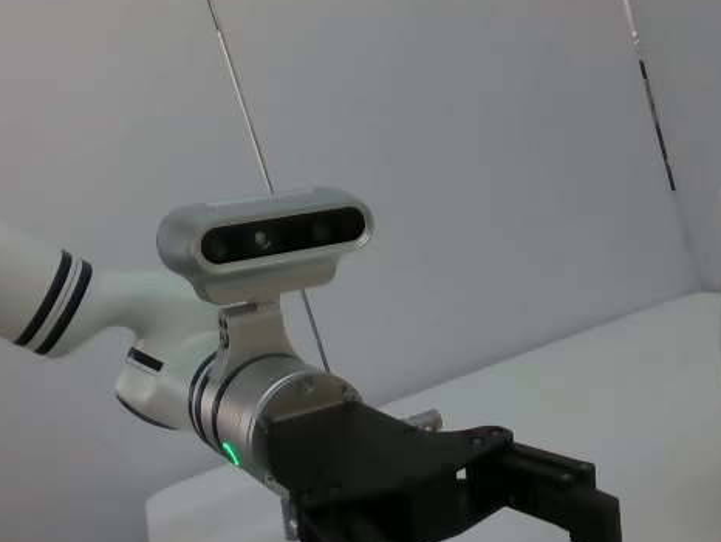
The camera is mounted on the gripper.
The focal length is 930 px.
Q: Which of the two, pixel (466, 101) or pixel (282, 538), is further from the camera?
A: pixel (466, 101)
Q: Depth of pixel (110, 121) from the viewer? Give it in cm. Just the number.
A: 84.6
Q: Tell me the distance from the viewpoint to pixel (630, 245). Give it in cm. Just the number.
A: 96.4
Q: what is distance of pixel (218, 140) to the camera
Give it in cm. Just the number.
A: 86.8
Q: Less than 56 cm from the camera: is that where pixel (526, 181) is? Write 1 for yes and 0 for no.
A: 0
Q: Find the depth of pixel (73, 157). Give it in cm. Just the number.
A: 84.1
